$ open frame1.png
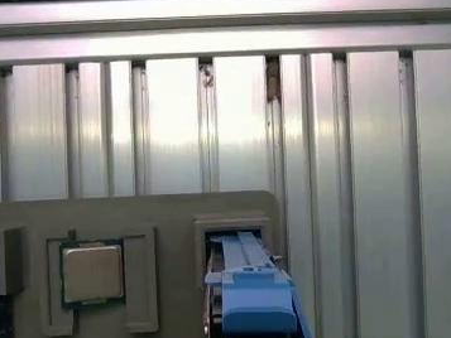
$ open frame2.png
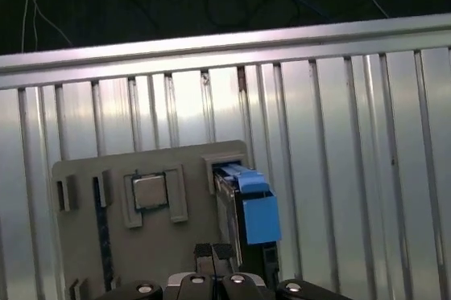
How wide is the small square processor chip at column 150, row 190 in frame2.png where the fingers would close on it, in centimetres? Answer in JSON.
{"estimate_cm": 3}
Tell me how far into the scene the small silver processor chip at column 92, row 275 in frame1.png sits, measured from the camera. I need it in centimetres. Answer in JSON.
{"estimate_cm": 28}
